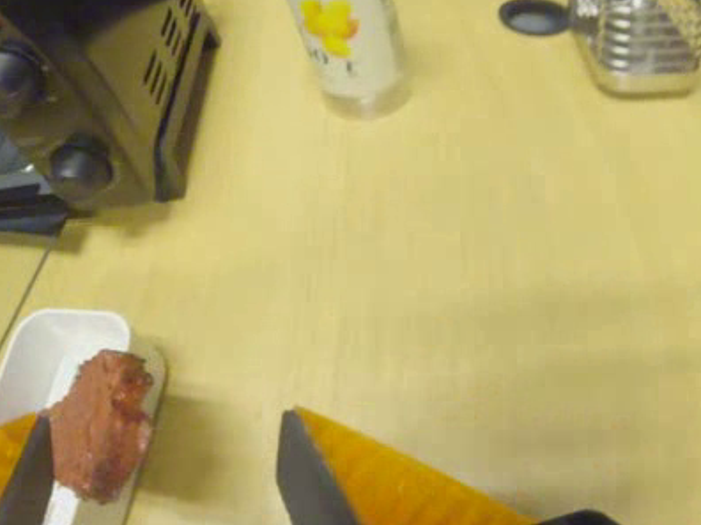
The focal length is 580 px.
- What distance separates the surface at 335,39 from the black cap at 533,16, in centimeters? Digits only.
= 20.0
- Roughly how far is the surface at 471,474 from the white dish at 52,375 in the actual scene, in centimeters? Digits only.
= 21.6
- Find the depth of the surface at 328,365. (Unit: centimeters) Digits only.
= 27.2
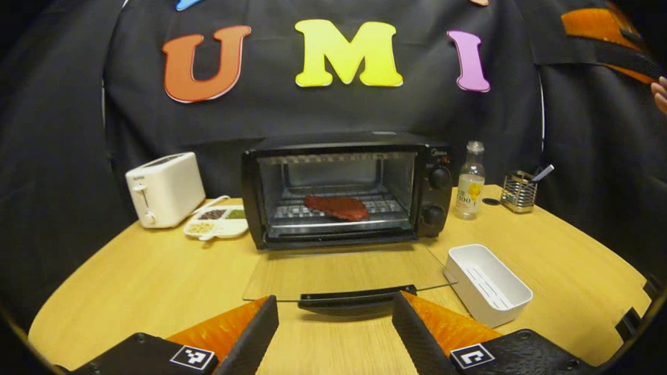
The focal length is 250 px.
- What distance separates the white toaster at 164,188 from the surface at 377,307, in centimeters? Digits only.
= 49.2
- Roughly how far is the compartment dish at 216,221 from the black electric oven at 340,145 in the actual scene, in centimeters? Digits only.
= 33.9
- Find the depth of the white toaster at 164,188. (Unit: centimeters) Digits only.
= 44.6
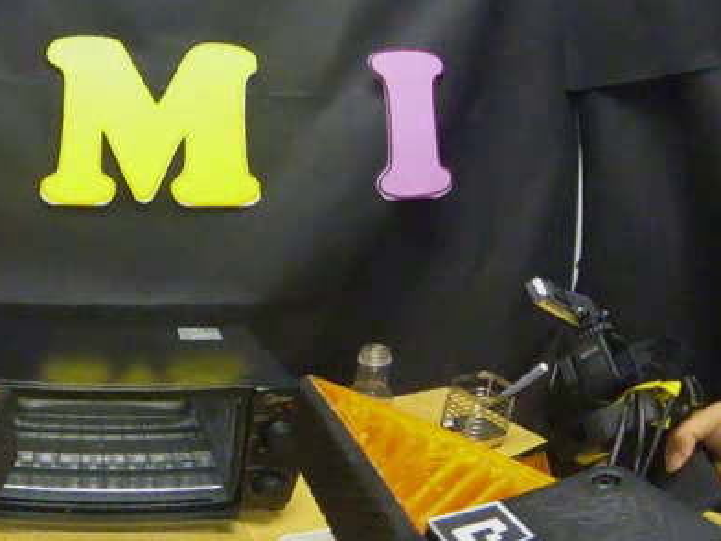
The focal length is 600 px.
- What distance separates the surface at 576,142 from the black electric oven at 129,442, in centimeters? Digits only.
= 105.0
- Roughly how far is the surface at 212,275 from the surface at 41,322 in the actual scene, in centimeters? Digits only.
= 26.9
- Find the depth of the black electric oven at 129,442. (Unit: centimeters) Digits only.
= 62.2
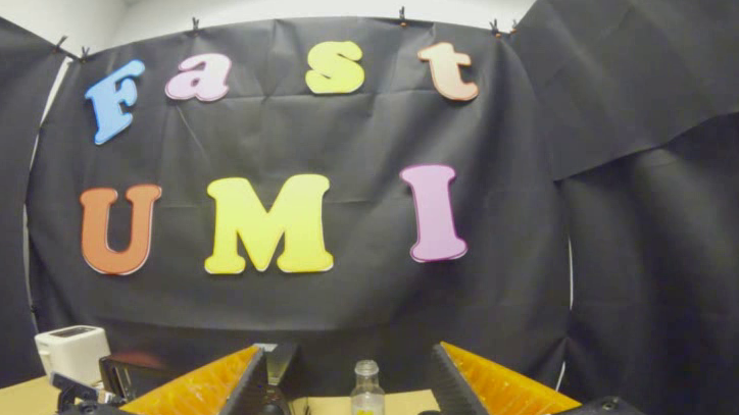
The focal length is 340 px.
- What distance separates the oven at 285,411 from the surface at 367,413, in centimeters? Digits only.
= 15.5
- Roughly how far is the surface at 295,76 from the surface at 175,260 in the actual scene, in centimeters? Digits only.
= 77.7
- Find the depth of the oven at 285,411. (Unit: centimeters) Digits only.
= 39.1
